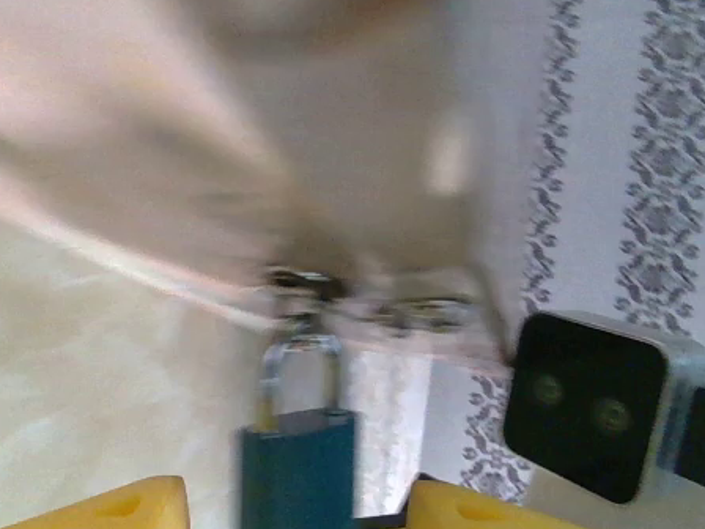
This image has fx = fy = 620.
> Work out whether pixel (x=598, y=36) or the padlock located at (x=296, y=487) is the more distant one.
pixel (x=598, y=36)
> Hey, which is nearer the camera, pixel (x=516, y=48) or pixel (x=33, y=208)?
pixel (x=33, y=208)
> Pixel (x=3, y=277) is how far from the camera (millimetres)?
roughly 108mm
> How far from the camera would you say pixel (x=606, y=110) is (millimetres)?
roughly 685mm
> does pixel (x=639, y=518) exceed 100mm in distance from the camera
yep
